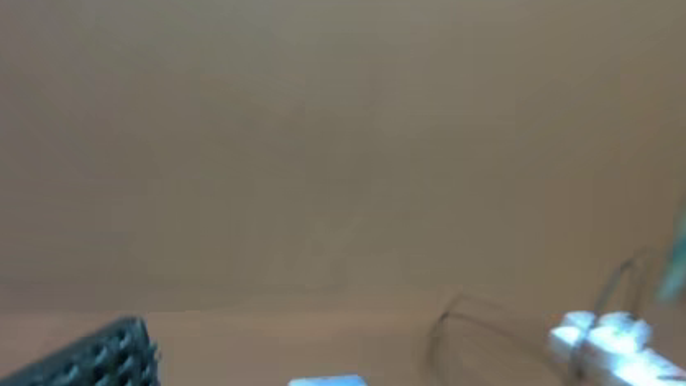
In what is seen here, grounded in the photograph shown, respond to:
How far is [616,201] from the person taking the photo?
870mm

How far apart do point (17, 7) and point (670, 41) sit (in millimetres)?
897

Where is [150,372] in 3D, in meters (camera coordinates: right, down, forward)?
(-0.033, 0.031, 0.101)

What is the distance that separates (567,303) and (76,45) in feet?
2.48

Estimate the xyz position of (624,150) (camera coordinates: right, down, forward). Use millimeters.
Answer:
(474, -71, 843)

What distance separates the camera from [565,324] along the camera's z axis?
0.71 metres

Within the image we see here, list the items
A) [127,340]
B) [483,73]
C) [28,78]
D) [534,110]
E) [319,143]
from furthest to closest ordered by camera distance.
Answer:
[534,110] → [483,73] → [319,143] → [28,78] → [127,340]

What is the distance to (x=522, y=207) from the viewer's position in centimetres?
79.9

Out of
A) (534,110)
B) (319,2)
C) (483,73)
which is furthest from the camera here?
(534,110)

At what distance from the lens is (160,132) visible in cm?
60.0

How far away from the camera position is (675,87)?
0.85m

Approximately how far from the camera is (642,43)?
0.79 m

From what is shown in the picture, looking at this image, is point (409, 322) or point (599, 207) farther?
point (599, 207)

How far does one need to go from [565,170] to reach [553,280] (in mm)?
191

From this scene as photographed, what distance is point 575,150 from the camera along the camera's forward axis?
80.4 cm

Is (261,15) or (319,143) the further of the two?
(319,143)

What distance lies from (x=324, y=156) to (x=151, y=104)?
0.661ft

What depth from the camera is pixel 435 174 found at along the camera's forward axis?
0.73 meters

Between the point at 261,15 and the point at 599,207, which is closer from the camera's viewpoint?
the point at 261,15

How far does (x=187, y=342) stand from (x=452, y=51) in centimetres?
46.1

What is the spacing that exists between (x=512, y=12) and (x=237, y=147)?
1.333ft

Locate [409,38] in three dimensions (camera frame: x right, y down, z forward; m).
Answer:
(0.085, -0.195, 0.659)

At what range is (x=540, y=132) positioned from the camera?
2.531 feet
